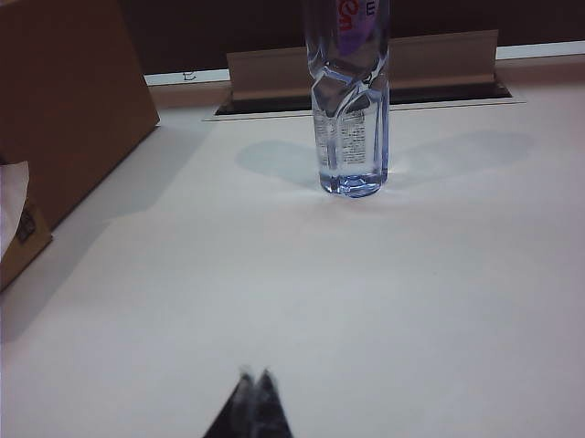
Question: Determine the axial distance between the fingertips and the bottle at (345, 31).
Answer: roughly 0.245 m

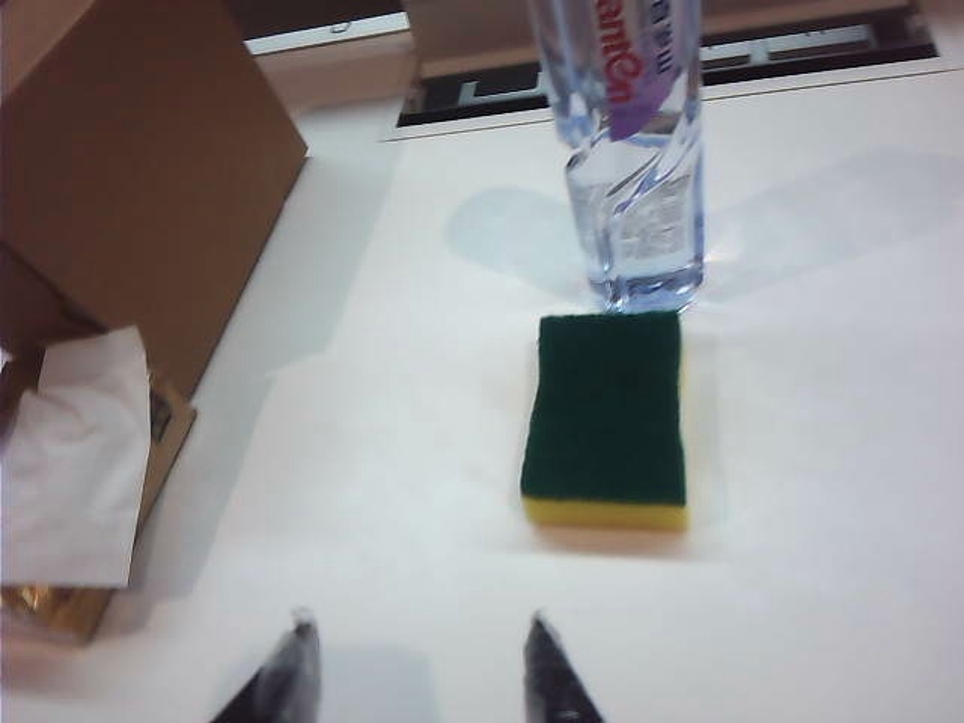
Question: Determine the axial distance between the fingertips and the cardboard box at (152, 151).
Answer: roughly 0.323 m

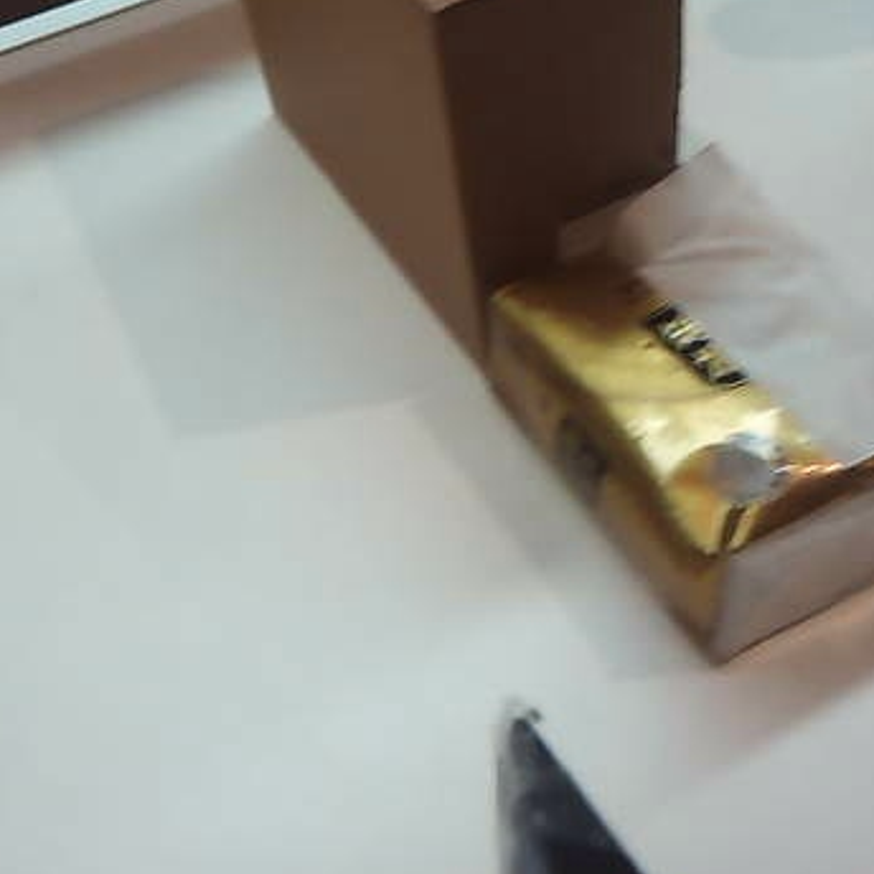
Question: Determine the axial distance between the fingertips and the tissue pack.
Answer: roughly 0.196 m

